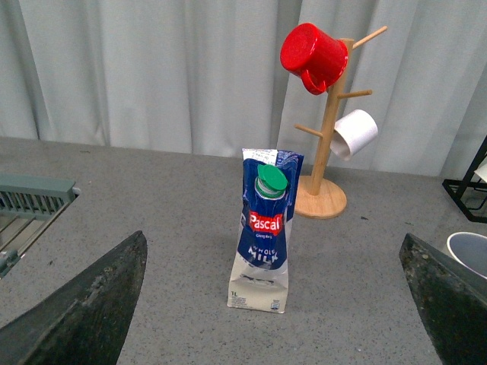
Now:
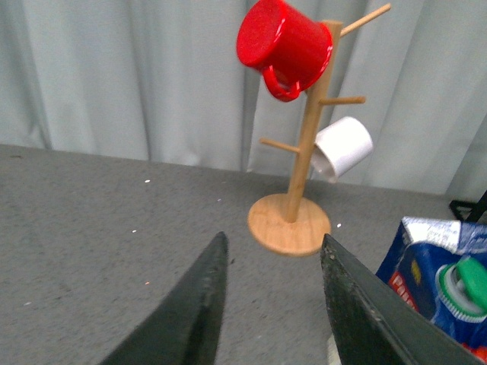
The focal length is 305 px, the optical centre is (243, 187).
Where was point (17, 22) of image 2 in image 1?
[96, 45]
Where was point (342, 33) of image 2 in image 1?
[353, 47]
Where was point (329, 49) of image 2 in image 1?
[345, 58]
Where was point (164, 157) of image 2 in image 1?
[205, 151]
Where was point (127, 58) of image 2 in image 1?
[181, 69]
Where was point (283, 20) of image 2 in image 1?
[316, 39]
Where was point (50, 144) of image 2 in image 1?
[110, 142]
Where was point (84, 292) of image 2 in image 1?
[164, 242]
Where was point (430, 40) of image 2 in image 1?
[419, 51]
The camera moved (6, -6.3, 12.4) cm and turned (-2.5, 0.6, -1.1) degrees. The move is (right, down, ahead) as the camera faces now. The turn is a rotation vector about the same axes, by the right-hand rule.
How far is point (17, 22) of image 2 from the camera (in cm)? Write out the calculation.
Match in image 1: (96, 45)
Lens distortion: small
With the camera's turn undone = (96, 45) rotated by (2.5, -0.6, 1.1) degrees = (92, 25)
Shift in x = 92 - 17 = 75 px
Pixels from centre = 92 - 243 = -151 px
Depth = (focal length × move right - pixels from centre × move ahead) / shift = (305 × 6 - (-151) × 12.4) / 75 = (1830 - (-1872.4)) / 75 = 3702.4 / 75 = 49.4 cm
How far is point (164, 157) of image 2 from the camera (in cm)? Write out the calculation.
Match in image 1: (205, 151)
Lens distortion: small
With the camera's turn undone = (205, 151) rotated by (2.5, -0.6, 1.1) degrees = (202, 137)
Shift in x = 202 - 164 = 38 px
Pixels from centre = 202 - 243 = -41 px
Depth = (focal length × move right - pixels from centre × move ahead) / shift = (305 × 6 - (-41) × 12.4) / 38 = (1830 - (-508.4)) / 38 = 2338.4 / 38 = 61.5 cm
